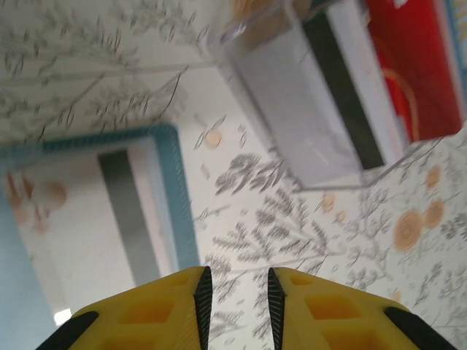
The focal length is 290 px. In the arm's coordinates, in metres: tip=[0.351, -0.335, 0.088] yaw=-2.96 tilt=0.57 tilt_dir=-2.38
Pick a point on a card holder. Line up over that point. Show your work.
Card holder: pixel (173, 189)
Going straight down, the gripper lands at: (182, 225)
Gap right in the picture ≈ -0.004 m
Gap up in the picture ≈ 0.020 m
Picture right, in the arm's axes = (cos(yaw), sin(yaw)) = (cos(-2.96), sin(-2.96)) = (-0.984, -0.181)
Picture up, in the arm's axes = (-sin(yaw), cos(yaw)) = (0.181, -0.984)
Move = gap right × picture right + gap up × picture up = -0.004 × (-0.984, -0.181) + 0.020 × (0.181, -0.984) = (0.008, -0.019) m
Target = tip + move = (0.351, -0.335) + (0.008, -0.019) = (0.359, -0.354) m
Length of the move = √(0.008² + (-0.019)²) = 0.021 m
Lined up before the move (within 0.02 m)? 0.021 ≥ 0.02, so no
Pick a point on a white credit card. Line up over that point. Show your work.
White credit card: pixel (81, 233)
Going straight down, the gripper lands at: (182, 225)
Gap right in the picture ≈ -0.047 m
Gap up in the picture ≈ 0.005 m, after correcting for the viewing angle (in raw pixels, the point is below the landing spot)
Picture right, in the arm's axes = (cos(yaw), sin(yaw)) = (cos(-2.96), sin(-2.96)) = (-0.984, -0.181)
Picture up, in the arm's axes = (-sin(yaw), cos(yaw)) = (0.181, -0.984)
Move = gap right × picture right + gap up × picture up = -0.047 × (-0.984, -0.181) + 0.005 × (0.181, -0.984) = (0.047, 0.004) m
Target = tip + move = (0.351, -0.335) + (0.047, 0.004) = (0.398, -0.331) m
Length of the move = √(0.047² + 0.004²) = 0.047 m
Lined up before the move (within 0.02 m)? 0.047 ≥ 0.02, so no
